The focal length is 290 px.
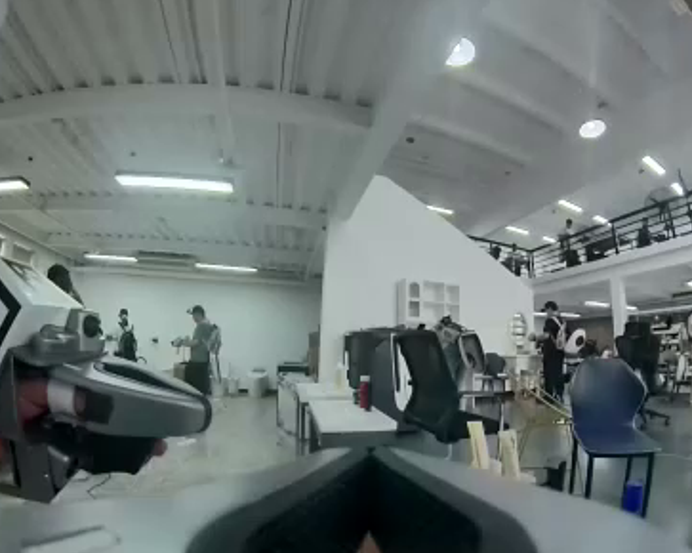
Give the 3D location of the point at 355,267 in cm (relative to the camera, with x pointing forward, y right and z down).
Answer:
(391.1, 12.7, -12.0)

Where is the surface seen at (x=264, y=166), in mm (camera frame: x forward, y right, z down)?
(2830, -834, -1112)

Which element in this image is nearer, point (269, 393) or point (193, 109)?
point (193, 109)

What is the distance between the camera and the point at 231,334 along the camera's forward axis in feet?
17.77

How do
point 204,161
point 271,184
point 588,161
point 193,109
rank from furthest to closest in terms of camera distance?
1. point 588,161
2. point 271,184
3. point 204,161
4. point 193,109

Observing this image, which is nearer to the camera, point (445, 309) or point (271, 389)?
point (445, 309)

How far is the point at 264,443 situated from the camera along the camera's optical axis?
297.0cm

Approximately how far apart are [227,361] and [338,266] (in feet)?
11.31

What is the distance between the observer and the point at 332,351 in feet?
10.39

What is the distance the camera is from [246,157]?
266.2cm

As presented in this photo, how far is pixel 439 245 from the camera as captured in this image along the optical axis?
4478mm

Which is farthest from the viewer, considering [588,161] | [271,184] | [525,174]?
[525,174]

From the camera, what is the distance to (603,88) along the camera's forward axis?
3901 mm

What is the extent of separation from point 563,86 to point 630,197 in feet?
11.98

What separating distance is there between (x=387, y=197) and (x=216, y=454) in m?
4.11

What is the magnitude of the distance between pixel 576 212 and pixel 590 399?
818.8 centimetres

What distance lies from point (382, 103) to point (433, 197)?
265.21 inches

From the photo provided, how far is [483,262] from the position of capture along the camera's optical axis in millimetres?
4662

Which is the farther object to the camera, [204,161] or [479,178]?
[479,178]

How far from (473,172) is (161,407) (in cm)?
841.1

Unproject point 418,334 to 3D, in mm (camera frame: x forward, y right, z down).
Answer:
(1518, 397, 317)

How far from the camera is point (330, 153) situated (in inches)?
103.39

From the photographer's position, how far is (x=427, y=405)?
5.096 feet
